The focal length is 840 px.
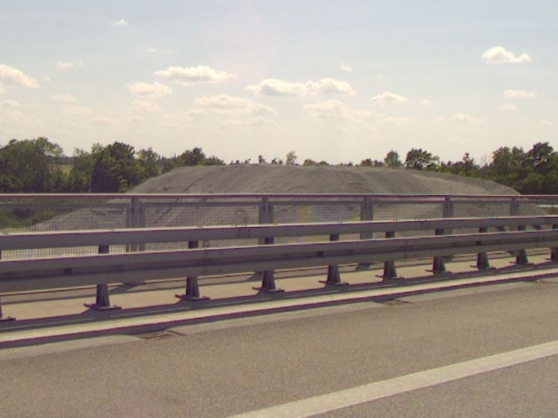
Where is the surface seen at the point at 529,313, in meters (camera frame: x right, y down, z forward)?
(2.80, 1.14, 10.36)

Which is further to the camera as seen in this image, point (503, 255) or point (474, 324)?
point (503, 255)

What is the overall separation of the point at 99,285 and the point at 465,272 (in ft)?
22.4

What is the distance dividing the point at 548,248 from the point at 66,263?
12732mm

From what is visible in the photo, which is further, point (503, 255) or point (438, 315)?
point (503, 255)

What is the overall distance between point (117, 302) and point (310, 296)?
2.56 meters

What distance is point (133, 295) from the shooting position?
9598 millimetres

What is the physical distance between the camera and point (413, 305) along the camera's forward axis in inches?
417

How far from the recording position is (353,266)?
44.3 ft

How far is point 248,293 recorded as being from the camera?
407 inches

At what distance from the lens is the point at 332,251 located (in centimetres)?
1146

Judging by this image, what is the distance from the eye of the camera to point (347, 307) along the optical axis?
34.1ft

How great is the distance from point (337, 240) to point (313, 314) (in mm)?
1968

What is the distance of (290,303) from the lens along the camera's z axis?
998 cm

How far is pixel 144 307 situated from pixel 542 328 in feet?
13.4

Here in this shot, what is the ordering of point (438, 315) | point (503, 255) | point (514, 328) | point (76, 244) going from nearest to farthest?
point (76, 244), point (514, 328), point (438, 315), point (503, 255)

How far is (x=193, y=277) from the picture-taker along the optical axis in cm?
1002

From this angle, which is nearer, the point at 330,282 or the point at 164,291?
the point at 164,291

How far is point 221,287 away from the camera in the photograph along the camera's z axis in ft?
35.2

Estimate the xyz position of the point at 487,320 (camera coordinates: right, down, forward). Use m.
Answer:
(2.19, 1.15, 9.70)

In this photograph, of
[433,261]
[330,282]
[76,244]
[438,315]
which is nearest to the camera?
[76,244]

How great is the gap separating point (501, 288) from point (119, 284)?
5.75 m

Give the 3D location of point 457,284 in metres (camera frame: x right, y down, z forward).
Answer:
(2.45, 1.03, 12.65)
